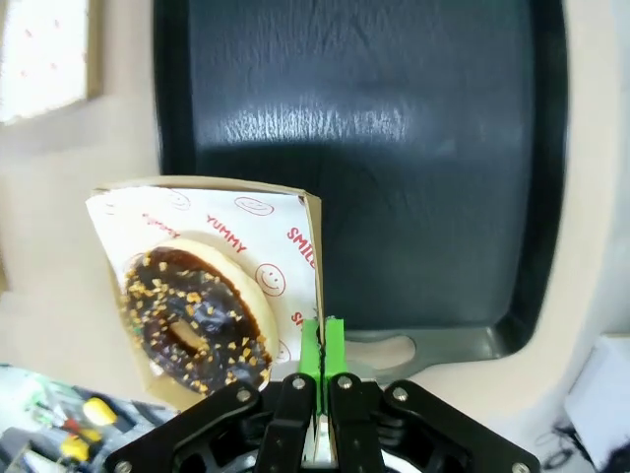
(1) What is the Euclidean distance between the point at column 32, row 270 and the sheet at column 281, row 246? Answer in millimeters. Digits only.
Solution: 348
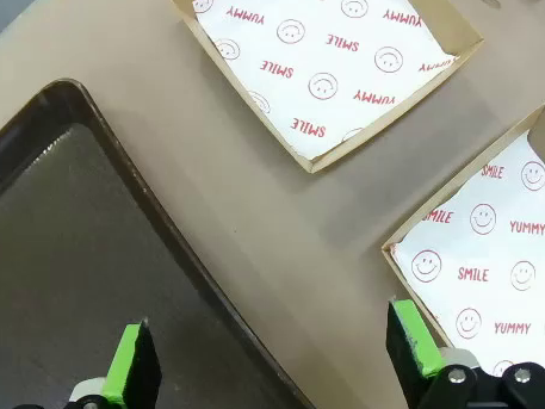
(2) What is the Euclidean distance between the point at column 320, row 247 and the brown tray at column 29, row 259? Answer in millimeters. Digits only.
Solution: 193
